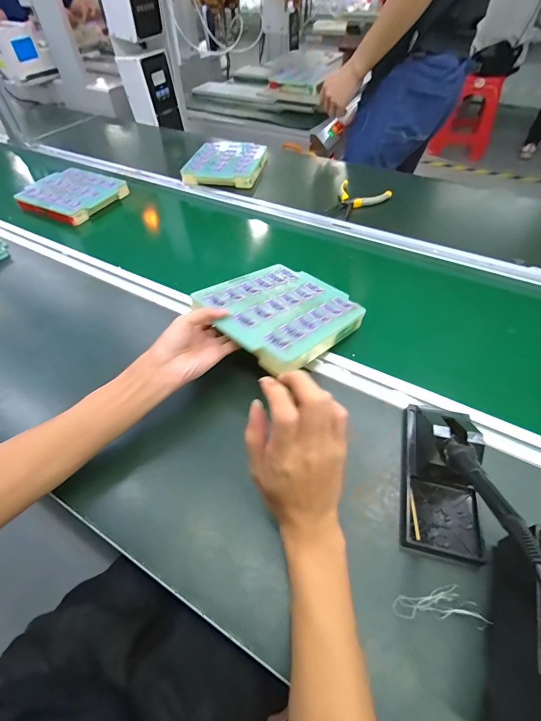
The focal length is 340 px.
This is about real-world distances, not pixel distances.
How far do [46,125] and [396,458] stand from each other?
68.98 inches

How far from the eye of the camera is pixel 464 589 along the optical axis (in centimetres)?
30.7

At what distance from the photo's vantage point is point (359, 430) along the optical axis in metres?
0.433

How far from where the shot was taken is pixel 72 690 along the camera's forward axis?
38.0 cm

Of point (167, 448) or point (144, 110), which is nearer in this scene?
point (167, 448)

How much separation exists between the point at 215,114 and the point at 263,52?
2.362ft

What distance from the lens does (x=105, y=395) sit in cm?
37.0

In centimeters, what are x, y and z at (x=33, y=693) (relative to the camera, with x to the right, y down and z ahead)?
(-26.6, 37.4, 38.0)

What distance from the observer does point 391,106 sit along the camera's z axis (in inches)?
33.54

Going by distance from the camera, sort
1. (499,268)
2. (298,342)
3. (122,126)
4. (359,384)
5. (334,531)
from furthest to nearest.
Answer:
(122,126) → (499,268) → (359,384) → (298,342) → (334,531)

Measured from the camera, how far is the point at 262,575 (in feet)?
1.048

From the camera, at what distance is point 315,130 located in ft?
3.662

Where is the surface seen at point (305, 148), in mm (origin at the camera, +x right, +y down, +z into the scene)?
(113, -685, 1096)

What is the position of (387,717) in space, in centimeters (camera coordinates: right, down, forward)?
(9.0, 27.6, 26.4)

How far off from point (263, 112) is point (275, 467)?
4.515 ft

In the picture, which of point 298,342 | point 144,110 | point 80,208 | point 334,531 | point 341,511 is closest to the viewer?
point 334,531

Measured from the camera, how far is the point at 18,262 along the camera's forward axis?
2.209 feet

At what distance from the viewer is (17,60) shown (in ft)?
3.916

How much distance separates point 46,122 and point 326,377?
63.85 inches

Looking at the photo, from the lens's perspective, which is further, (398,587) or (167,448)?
(167,448)

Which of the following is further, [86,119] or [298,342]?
[86,119]

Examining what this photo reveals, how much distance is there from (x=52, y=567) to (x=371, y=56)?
4.270 ft

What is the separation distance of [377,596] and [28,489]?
13.80 inches
